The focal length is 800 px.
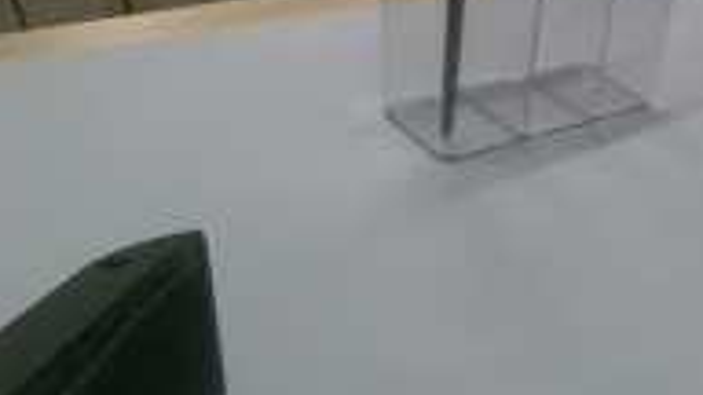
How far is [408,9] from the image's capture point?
0.330 meters

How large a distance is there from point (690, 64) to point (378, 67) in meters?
0.178

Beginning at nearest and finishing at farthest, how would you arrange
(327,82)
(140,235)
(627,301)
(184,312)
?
(184,312) → (627,301) → (140,235) → (327,82)

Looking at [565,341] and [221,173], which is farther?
[221,173]

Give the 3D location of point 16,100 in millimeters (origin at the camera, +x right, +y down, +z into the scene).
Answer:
(-147, -43, 394)

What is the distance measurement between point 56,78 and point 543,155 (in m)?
0.235

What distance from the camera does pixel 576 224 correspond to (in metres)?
0.301

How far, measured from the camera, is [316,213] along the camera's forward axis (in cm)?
31.3

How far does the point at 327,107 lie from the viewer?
15.18 inches

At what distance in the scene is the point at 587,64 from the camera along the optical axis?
1.134 feet

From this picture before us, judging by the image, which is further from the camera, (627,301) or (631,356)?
(627,301)

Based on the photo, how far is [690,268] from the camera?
10.83 inches

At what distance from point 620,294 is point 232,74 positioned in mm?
233

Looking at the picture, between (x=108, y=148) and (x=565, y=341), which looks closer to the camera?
(x=565, y=341)

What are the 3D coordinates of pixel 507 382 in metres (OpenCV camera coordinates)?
(0.047, 0.056, 0.234)

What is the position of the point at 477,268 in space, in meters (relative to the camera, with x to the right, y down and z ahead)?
(0.046, 0.026, 0.280)

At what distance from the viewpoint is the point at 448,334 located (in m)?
0.252

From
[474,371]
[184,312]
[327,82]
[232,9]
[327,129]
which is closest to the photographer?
[184,312]

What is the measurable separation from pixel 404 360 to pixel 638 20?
0.203 meters

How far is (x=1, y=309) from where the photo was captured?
273mm

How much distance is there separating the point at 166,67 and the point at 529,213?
0.209 m

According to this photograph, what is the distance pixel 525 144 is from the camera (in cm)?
35.5

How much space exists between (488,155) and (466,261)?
77mm
